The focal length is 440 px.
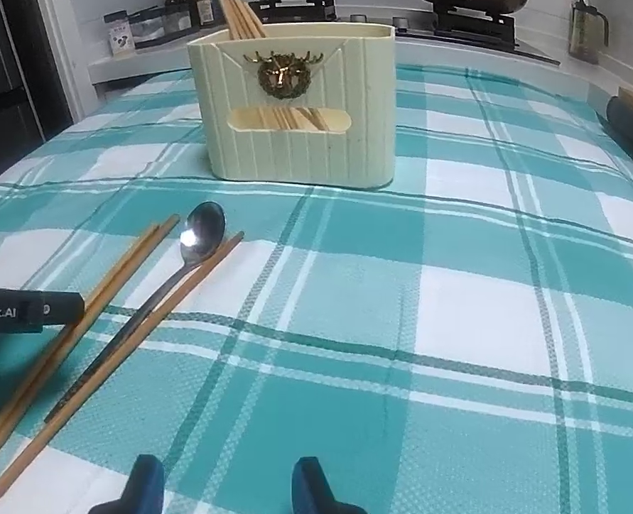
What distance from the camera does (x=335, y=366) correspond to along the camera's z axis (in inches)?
8.03

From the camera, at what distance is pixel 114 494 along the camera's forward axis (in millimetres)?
143

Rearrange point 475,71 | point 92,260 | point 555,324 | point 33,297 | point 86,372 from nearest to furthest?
point 33,297
point 86,372
point 555,324
point 92,260
point 475,71

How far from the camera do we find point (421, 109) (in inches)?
21.48

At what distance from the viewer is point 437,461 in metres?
0.16

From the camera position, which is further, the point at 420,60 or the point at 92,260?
the point at 420,60

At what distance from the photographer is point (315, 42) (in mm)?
289

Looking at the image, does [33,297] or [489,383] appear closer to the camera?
[33,297]

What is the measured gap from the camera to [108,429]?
6.66 inches

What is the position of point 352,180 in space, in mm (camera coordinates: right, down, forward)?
(30, -62, 351)

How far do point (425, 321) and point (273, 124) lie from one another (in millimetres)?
196

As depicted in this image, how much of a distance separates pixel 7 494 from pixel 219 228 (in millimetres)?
200

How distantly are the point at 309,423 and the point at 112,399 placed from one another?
0.10 metres

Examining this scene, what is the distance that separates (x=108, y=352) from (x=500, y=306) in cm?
22.3

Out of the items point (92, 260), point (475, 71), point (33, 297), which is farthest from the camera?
point (475, 71)

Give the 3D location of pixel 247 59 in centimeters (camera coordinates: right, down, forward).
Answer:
(-4.3, -14.9, 30.1)

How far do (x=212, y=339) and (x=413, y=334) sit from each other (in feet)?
0.34

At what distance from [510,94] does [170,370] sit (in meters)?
0.70

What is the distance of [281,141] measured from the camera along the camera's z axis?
342mm

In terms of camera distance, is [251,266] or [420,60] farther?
[420,60]

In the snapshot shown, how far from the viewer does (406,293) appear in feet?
0.82

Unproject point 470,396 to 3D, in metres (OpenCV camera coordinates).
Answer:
(0.075, 0.061, 0.190)

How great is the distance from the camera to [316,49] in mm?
292
